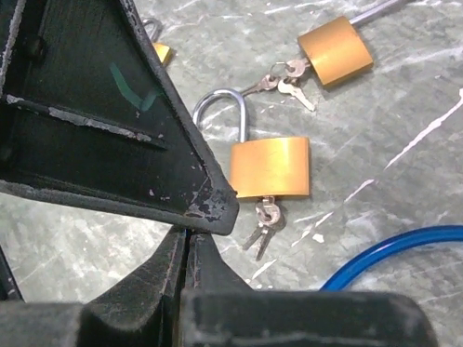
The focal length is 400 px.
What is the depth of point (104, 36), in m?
0.116
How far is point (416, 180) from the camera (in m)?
0.306
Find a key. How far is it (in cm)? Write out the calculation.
Pixel: (286, 87)
Edges: (279, 81), (309, 100)
Apparent span = √((309 - 279)² + (100 - 81)²) = 36 px
True span ≈ 3.3 cm
Distance = focal length · true span / apparent span = 400 · 3.3 / 36 = 36.7 cm
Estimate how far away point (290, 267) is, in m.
0.318
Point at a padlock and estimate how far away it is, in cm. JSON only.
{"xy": [333, 47], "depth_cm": 34.3}
